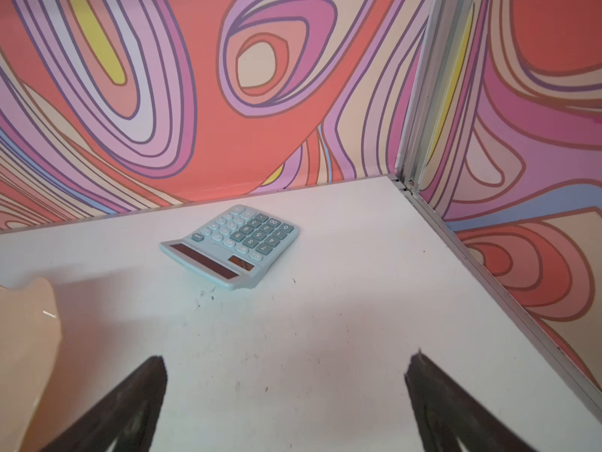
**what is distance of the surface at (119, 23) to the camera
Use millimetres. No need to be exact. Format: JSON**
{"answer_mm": 303}

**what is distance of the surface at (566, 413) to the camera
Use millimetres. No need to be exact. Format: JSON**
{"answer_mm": 205}

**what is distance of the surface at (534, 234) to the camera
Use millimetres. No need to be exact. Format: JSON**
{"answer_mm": 294}

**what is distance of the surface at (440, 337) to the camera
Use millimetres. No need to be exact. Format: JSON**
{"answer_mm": 249}

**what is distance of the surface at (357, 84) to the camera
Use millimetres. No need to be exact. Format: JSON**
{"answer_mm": 399}

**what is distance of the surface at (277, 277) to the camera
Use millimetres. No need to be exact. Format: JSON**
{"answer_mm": 306}

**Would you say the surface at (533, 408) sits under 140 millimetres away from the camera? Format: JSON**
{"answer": false}

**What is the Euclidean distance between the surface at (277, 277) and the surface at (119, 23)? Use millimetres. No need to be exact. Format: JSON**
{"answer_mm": 356}

